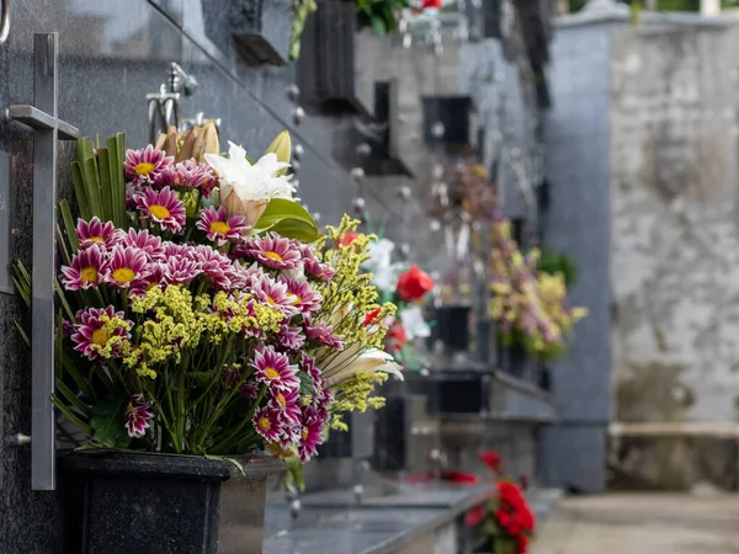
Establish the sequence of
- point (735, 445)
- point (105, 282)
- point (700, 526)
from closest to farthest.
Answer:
point (105, 282) < point (700, 526) < point (735, 445)

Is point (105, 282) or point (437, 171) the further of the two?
point (437, 171)

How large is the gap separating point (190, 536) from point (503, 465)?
8395 mm

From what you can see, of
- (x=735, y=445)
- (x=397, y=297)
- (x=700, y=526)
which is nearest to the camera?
(x=397, y=297)

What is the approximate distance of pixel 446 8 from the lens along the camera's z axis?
8562mm

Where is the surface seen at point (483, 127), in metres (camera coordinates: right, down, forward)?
(0.78, -1.02, 9.91)

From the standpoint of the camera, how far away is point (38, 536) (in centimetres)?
236

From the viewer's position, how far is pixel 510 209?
1227 cm

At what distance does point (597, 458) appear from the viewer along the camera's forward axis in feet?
56.3

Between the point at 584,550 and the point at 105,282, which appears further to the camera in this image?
the point at 584,550

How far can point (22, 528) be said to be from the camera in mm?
2301

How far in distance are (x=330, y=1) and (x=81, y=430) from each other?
289cm

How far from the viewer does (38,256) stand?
7.61ft

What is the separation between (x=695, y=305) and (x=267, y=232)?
51.0 ft

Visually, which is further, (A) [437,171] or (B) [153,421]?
(A) [437,171]

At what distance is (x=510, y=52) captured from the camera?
1199 centimetres

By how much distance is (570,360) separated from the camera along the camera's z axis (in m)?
17.6

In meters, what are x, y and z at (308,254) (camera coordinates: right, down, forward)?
(-0.11, -0.04, 2.54)

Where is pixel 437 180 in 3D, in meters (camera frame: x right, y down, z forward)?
(0.39, -0.56, 8.39)

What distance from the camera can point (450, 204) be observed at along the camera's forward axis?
8.74 m

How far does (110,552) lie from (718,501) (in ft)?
45.6

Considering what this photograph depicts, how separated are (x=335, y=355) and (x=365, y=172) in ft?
12.0

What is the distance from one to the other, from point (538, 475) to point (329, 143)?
11186 millimetres
